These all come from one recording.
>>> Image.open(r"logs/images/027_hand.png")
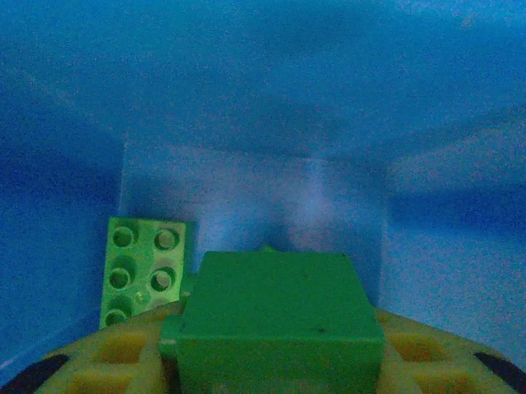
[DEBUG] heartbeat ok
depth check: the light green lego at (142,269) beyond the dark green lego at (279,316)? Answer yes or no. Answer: Yes.
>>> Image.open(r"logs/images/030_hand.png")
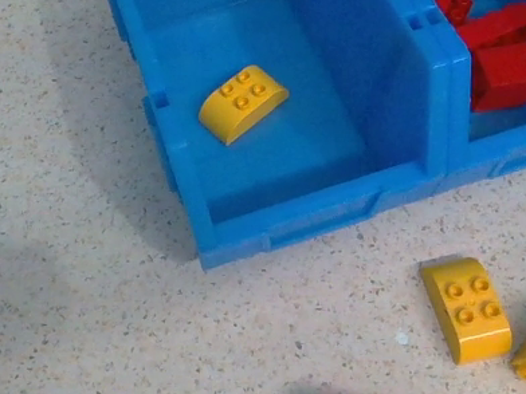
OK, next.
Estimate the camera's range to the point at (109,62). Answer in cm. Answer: Roughly 42.3cm.
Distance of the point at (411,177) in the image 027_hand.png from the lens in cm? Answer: Roughly 13.0cm.
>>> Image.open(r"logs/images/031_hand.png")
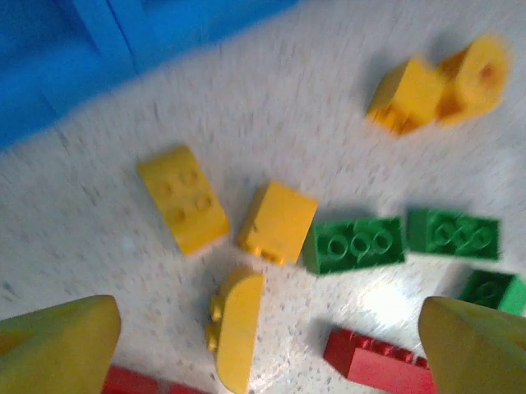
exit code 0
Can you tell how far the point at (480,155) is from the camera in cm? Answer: Roughly 26.0cm.
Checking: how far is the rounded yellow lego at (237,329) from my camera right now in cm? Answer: Roughly 16.9cm.
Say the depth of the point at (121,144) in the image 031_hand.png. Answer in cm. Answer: Roughly 19.3cm.
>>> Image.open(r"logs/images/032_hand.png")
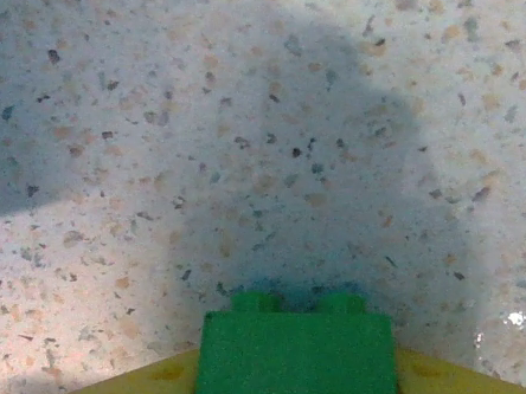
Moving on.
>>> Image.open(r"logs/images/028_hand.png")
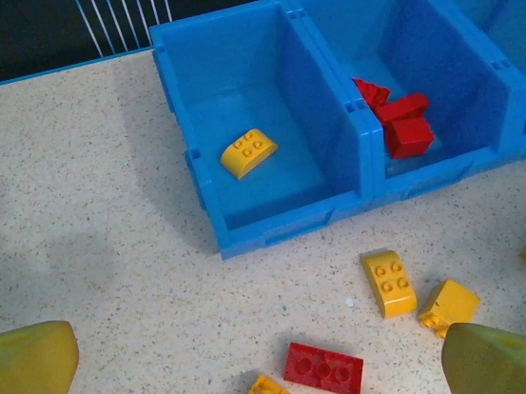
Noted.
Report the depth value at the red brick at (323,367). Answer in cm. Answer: Roughly 31.5cm.
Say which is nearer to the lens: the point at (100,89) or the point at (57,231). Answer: The point at (57,231).
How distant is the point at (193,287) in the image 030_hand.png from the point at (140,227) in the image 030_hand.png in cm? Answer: Roughly 5.9cm.
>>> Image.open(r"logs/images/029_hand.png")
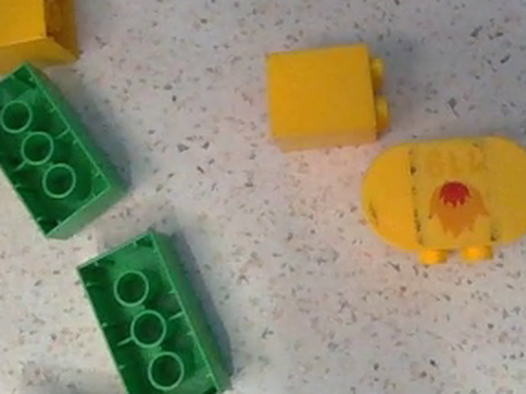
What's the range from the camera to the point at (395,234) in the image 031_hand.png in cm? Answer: Roughly 21.0cm.
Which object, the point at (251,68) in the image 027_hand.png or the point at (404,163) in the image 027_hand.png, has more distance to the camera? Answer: The point at (404,163) in the image 027_hand.png.
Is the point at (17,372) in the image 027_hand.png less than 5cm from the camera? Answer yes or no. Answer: No.
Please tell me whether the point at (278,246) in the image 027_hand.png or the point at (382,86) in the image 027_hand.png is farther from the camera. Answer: The point at (278,246) in the image 027_hand.png.
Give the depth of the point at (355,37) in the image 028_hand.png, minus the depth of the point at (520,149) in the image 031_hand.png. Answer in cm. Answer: 20.4cm.
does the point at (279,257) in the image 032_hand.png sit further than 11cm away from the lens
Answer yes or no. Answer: No.
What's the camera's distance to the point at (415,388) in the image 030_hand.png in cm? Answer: Roughly 31.4cm.
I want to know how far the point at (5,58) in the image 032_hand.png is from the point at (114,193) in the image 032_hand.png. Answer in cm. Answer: Roughly 3.2cm.
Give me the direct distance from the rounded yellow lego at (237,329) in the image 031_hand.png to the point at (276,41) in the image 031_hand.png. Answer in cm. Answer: Roughly 19.0cm.
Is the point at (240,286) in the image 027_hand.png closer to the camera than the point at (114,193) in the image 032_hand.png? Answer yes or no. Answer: Yes.
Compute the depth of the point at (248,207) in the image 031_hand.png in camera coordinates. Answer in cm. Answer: Roughly 20.8cm.
